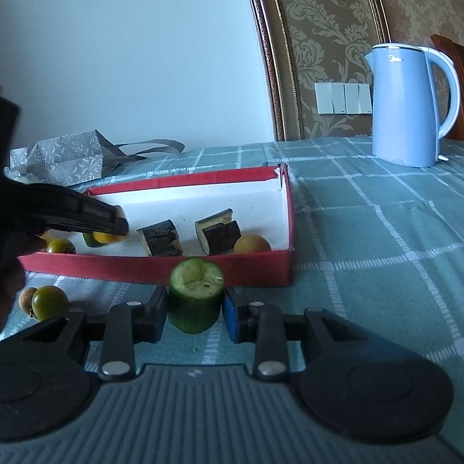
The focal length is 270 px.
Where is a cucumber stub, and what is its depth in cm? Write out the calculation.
Location: (196, 281)
Edges: (192, 334), (199, 258)
Apparent size = √((199 - 192)² + (334 - 258)²) = 76 px
True size ≈ 4.0 cm
Depth = focal length · true size / apparent size = 270 · 4.0 / 76 = 14.2 cm
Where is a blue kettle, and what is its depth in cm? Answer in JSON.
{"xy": [408, 131], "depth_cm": 33.8}
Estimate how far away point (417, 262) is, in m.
0.174
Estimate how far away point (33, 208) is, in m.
0.146
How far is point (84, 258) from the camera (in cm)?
23.4
